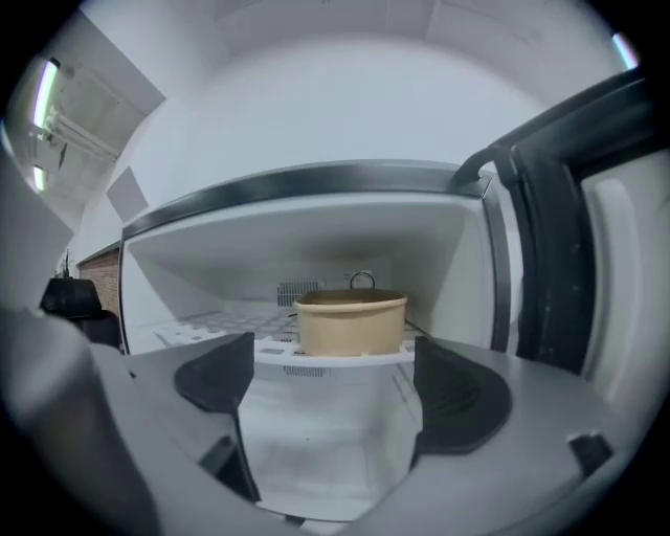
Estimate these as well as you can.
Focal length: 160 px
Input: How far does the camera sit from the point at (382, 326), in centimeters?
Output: Looks like 11.8 centimeters.
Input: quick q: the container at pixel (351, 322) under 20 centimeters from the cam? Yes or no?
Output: yes
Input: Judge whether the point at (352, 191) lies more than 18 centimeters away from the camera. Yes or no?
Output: no
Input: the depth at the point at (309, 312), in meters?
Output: It's about 0.127 meters away.
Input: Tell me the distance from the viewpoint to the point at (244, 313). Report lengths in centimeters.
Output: The point at (244, 313) sits about 28.9 centimeters away.
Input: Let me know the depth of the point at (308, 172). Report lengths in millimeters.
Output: I'd estimate 95 millimeters.
